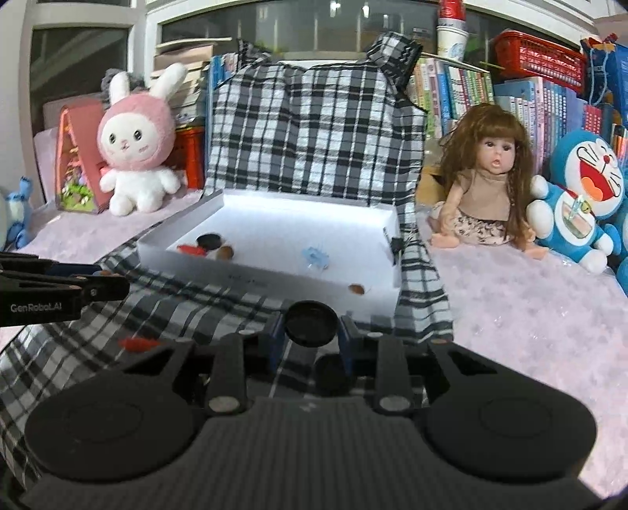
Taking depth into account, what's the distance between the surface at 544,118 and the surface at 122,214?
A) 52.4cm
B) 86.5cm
B) 86.5cm
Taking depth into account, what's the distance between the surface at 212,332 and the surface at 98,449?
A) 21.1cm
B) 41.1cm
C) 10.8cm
A) 21.1cm
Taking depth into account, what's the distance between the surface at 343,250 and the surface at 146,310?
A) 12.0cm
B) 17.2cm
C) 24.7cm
C) 24.7cm
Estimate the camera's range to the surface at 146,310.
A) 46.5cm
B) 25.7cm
B) 25.7cm
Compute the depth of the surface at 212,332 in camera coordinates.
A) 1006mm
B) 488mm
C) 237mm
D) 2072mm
C) 237mm
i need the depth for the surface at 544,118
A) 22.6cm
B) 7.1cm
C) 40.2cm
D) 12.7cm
C) 40.2cm
